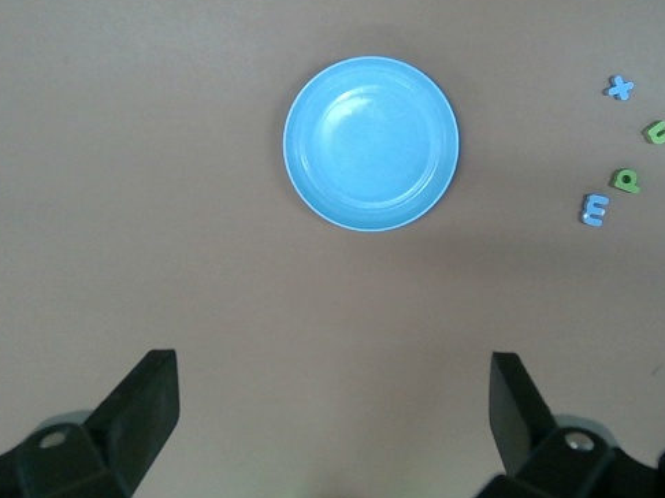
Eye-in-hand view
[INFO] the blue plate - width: 19.8cm
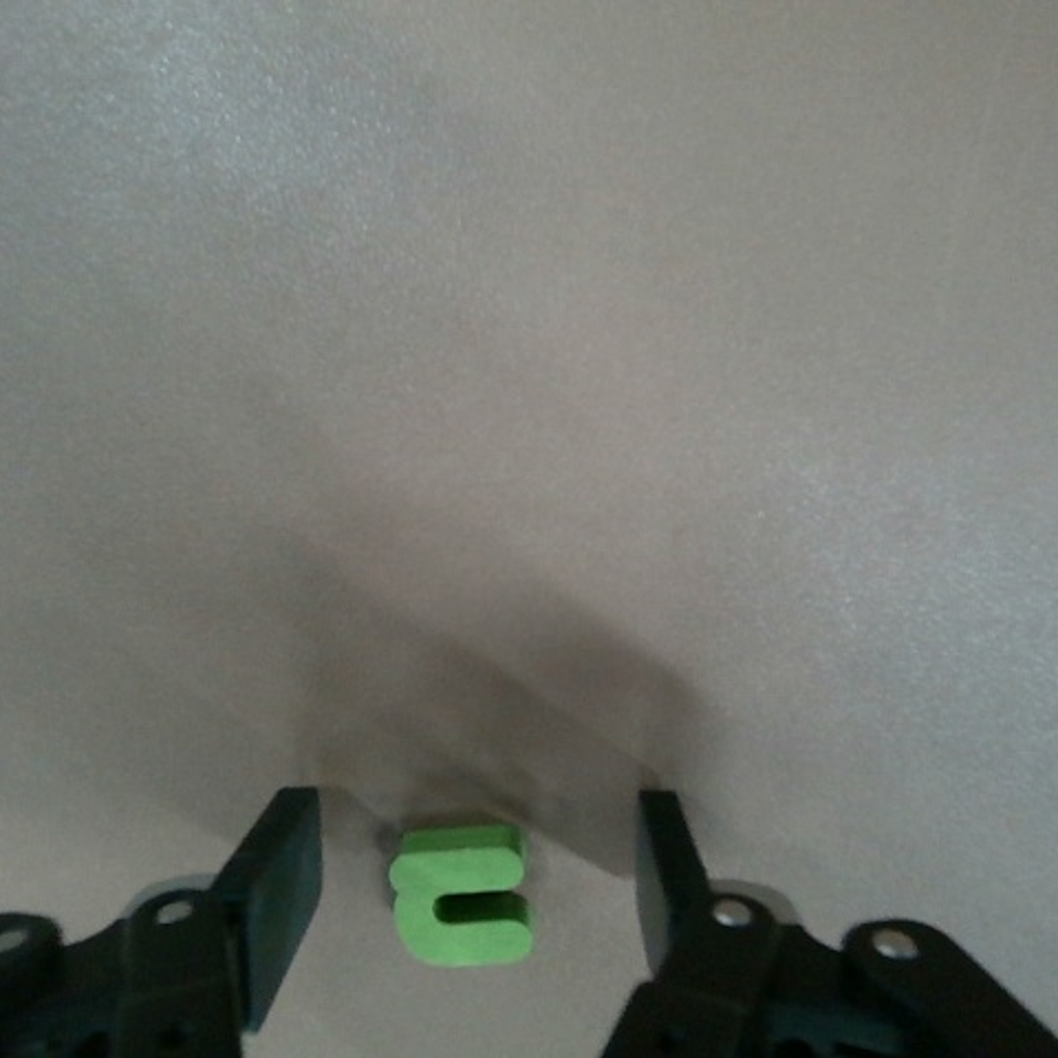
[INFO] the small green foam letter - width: 2.2cm
